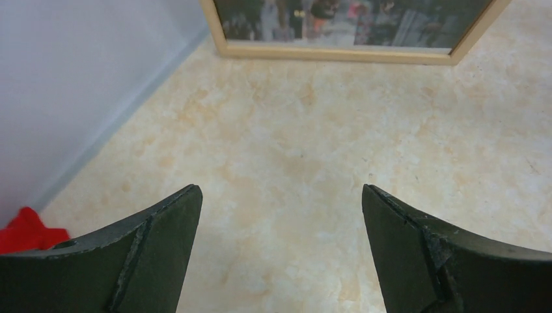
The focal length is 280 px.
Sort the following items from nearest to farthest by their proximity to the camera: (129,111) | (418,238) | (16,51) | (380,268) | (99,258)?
(99,258) → (418,238) → (380,268) → (16,51) → (129,111)

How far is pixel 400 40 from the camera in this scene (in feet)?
1.541

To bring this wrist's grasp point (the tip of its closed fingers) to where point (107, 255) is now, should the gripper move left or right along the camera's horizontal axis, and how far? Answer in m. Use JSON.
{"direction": "left", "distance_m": 0.044}

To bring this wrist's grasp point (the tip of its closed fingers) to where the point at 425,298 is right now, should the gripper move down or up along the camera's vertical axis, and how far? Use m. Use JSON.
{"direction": "down", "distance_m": 0.023}

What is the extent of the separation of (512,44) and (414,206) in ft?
1.226

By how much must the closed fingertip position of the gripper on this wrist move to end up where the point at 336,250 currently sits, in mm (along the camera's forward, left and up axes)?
(242, -78, -111)

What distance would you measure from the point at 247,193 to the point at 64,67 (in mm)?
321

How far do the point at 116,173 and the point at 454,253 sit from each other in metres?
0.505

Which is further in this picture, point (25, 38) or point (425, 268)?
point (25, 38)

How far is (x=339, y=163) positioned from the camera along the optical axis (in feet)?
1.452

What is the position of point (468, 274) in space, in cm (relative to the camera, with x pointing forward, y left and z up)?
(6.4, -4.4, -2.7)

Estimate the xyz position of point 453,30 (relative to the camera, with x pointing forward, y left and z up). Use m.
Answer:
(0.438, -0.272, 0.198)

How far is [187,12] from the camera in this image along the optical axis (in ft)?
1.763

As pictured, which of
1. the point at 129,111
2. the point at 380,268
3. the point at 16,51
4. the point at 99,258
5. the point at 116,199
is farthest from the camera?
the point at 129,111

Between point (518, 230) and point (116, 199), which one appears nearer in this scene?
point (518, 230)

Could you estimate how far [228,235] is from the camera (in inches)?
16.15

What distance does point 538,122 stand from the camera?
1.460 ft

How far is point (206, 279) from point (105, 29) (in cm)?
40.0

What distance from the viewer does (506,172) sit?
0.417m

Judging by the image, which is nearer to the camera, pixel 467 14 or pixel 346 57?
pixel 467 14

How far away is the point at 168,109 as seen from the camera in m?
0.508

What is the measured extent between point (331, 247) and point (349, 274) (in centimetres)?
4.2

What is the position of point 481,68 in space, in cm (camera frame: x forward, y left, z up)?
(49.4, -35.7, 15.7)

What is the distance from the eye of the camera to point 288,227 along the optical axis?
16.07 inches

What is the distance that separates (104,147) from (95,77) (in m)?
0.119

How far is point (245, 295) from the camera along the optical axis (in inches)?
14.83

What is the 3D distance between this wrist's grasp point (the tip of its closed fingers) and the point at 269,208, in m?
0.279
